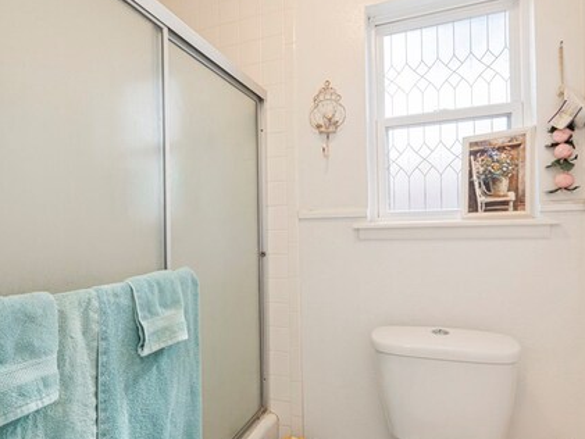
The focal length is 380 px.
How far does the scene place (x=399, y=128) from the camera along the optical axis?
1.64m

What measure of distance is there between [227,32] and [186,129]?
79 cm

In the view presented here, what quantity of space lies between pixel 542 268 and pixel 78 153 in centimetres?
144

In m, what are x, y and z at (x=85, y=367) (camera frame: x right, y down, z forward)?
(-0.38, 0.27, 0.64)

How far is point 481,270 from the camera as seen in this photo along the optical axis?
4.55 feet

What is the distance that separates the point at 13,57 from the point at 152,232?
0.48 m

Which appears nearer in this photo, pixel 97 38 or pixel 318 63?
pixel 97 38

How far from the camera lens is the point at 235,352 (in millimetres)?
1374

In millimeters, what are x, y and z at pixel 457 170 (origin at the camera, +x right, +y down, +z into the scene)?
(644, -191, 1549)

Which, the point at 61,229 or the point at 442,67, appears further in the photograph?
the point at 442,67

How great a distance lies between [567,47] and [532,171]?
16.0 inches

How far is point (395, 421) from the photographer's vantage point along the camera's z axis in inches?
50.2

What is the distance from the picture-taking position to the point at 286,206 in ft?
5.26

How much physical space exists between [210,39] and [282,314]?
4.21ft

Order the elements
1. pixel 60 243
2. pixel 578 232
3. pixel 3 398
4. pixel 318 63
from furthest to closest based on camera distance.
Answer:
pixel 318 63
pixel 578 232
pixel 60 243
pixel 3 398

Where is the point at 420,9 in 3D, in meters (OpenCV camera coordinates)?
(0.50, -0.83, 1.57)

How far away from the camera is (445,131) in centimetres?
158

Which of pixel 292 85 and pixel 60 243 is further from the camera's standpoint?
pixel 292 85

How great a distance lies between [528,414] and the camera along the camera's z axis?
1.33 metres

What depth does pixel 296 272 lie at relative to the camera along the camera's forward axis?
5.20ft

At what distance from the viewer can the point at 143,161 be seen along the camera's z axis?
95cm

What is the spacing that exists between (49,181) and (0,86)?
178 mm

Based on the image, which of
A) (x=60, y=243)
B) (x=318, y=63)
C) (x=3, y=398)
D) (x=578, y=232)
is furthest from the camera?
(x=318, y=63)
